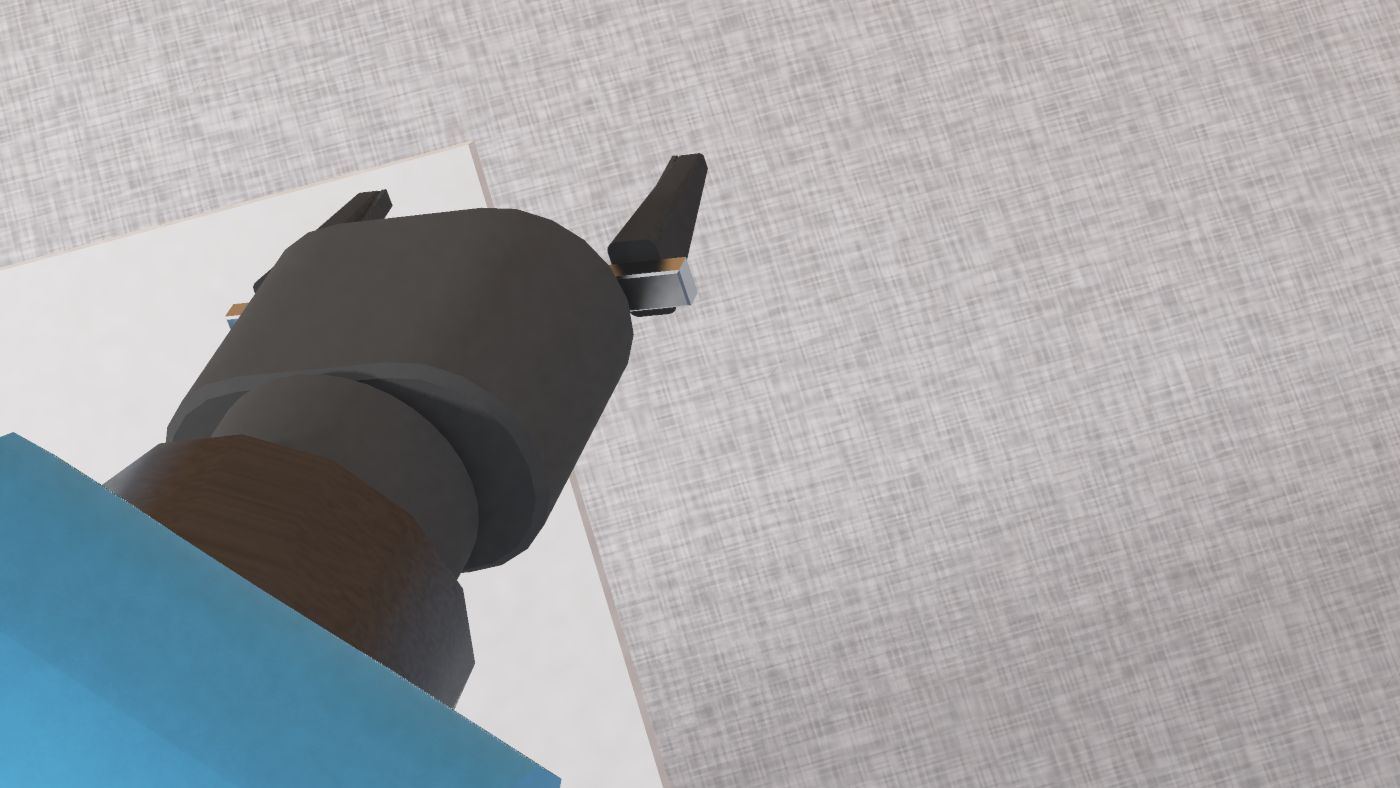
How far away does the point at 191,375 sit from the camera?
941 millimetres

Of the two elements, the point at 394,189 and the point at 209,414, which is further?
the point at 394,189

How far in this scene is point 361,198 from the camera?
2.663 ft

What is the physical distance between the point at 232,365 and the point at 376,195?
0.356 feet

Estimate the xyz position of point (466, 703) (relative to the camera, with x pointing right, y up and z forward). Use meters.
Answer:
(-0.059, -0.078, 0.906)

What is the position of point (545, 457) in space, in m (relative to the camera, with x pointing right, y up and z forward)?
(-0.030, -0.012, 0.699)

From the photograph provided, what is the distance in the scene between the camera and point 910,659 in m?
1.66

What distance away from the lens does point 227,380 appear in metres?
0.71

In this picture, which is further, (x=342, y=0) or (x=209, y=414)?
(x=342, y=0)

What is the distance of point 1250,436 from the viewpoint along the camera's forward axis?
169.7 centimetres

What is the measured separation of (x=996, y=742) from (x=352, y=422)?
0.99 meters

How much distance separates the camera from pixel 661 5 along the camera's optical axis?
1.79 metres

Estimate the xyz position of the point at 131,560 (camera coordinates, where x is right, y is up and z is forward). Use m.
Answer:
(-0.097, -0.028, 0.609)

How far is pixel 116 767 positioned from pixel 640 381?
44.70 inches

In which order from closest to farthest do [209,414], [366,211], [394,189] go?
[209,414], [366,211], [394,189]

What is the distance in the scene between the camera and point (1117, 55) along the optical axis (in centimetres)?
177.5

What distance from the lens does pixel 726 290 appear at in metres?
1.73

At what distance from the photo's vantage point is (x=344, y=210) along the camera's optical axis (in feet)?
2.65

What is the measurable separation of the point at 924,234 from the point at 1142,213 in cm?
10.7

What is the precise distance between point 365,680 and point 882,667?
106.0 cm

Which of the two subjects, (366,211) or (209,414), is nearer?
(209,414)

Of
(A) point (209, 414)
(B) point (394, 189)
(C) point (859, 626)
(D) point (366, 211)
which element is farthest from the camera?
(C) point (859, 626)

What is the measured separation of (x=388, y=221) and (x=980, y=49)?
3.477 feet
